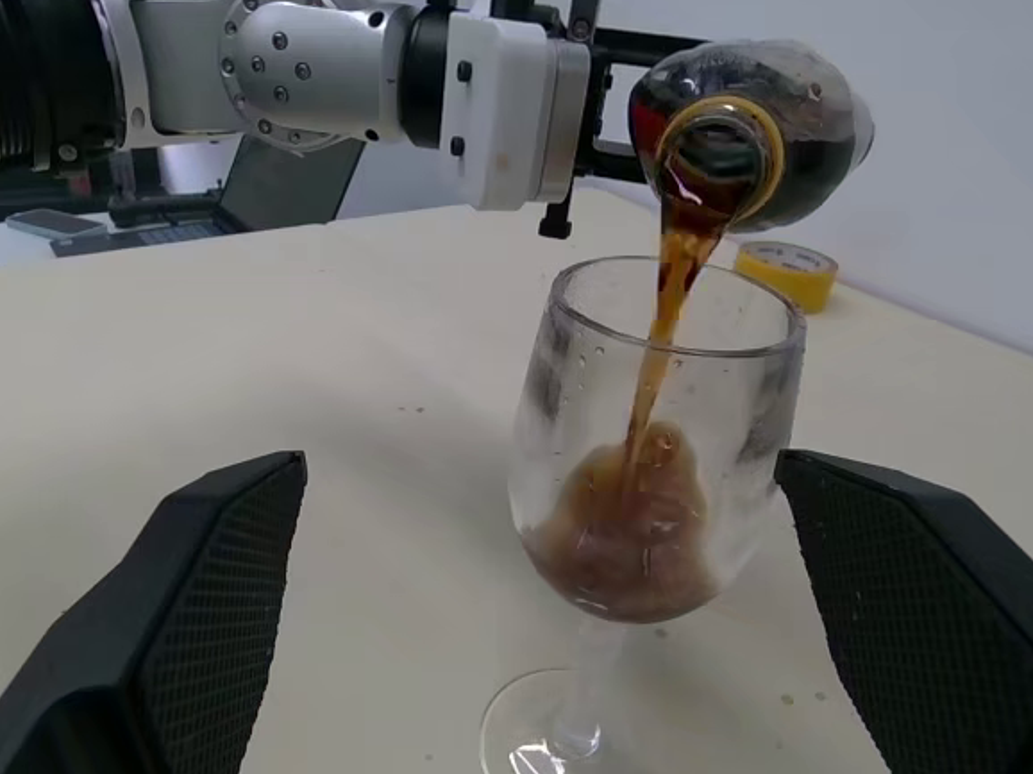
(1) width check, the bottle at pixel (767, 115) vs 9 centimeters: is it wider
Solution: No.
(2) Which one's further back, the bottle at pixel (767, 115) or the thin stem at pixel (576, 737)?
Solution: The thin stem.
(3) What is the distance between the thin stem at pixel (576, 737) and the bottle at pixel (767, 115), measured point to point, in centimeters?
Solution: 20.3 centimeters.
